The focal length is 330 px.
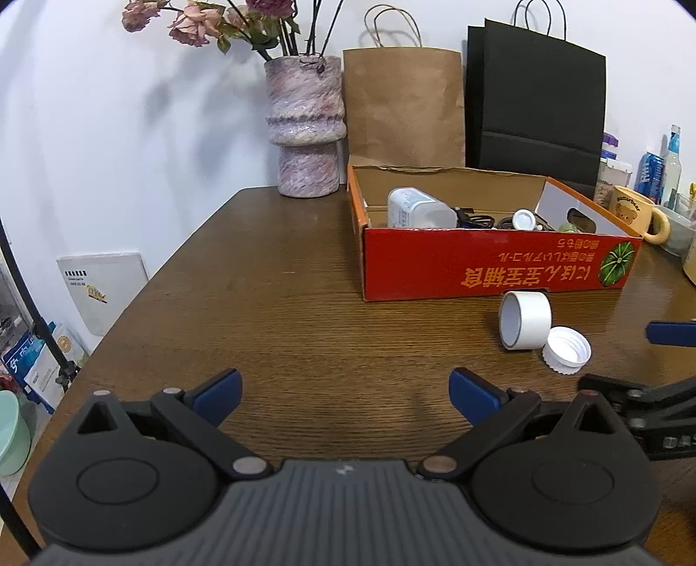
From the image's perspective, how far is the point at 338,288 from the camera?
304 millimetres

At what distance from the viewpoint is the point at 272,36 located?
0.38m

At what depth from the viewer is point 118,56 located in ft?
1.47

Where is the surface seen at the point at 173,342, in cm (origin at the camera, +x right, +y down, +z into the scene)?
(-14.6, 4.4, 24.4)

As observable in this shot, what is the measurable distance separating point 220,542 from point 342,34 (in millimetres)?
655

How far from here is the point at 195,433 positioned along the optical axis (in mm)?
69

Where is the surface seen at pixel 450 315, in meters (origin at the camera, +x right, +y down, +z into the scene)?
(0.088, 0.021, 0.265)

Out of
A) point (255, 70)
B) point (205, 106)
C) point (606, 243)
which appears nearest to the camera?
point (606, 243)

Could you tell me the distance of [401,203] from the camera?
12.74 inches

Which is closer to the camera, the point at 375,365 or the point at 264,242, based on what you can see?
the point at 375,365

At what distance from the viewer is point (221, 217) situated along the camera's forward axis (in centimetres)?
47.7

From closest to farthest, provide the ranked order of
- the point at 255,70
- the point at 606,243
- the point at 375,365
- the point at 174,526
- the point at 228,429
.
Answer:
the point at 174,526
the point at 228,429
the point at 375,365
the point at 606,243
the point at 255,70

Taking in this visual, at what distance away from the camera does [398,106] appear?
0.47 metres

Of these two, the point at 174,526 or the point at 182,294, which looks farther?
the point at 182,294

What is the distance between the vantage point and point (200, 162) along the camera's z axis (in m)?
0.61

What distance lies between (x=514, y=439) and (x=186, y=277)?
342 millimetres

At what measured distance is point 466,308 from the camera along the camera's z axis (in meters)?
0.27

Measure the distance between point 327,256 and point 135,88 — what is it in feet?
2.05

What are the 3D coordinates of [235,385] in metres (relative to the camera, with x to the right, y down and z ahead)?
(-0.047, 0.040, 0.127)

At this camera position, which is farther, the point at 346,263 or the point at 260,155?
the point at 260,155

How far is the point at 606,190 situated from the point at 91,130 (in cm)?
116.8

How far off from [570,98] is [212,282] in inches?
24.18

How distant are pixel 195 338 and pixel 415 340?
17.8 cm
